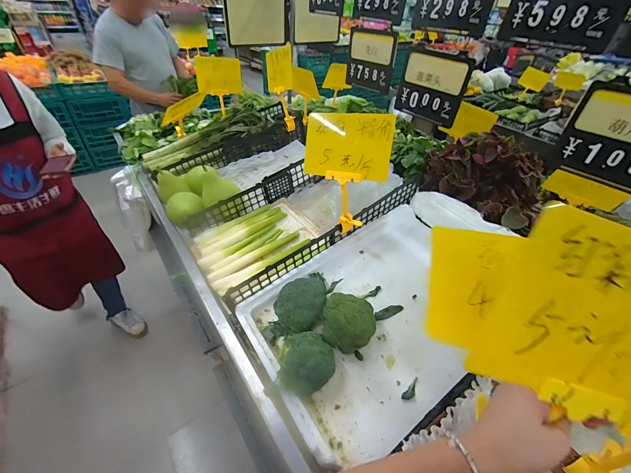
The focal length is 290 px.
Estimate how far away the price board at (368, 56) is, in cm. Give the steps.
Endpoints: (377, 29), (369, 90)
Physical size ≈ 22.8 cm
Size in the image = √((377 − 369)² + (90 − 29)²) = 62 px
Distance = focal length × physical size ÷ size in the image = 290 × 22.8 ÷ 62 = 106.6 cm
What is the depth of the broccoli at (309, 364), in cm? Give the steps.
Endpoints: (305, 331), (305, 397)
Physical size ≈ 12.4 cm
Size in the image = 397 − 331 = 66 px
Distance = focal length × physical size ÷ size in the image = 290 × 12.4 ÷ 66 = 54.5 cm
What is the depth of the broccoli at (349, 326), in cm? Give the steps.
Endpoints: (348, 293), (348, 353)
Physical size ≈ 12.0 cm
Size in the image = 353 − 293 = 60 px
Distance = focal length × physical size ÷ size in the image = 290 × 12.0 ÷ 60 = 58.0 cm
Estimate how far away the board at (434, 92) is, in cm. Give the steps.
Endpoints: (443, 53), (422, 119)
Physical size ≈ 22.1 cm
Size in the image = √((443 − 422)² + (119 − 53)²) = 69 px
Distance = focal length × physical size ÷ size in the image = 290 × 22.1 ÷ 69 = 92.9 cm
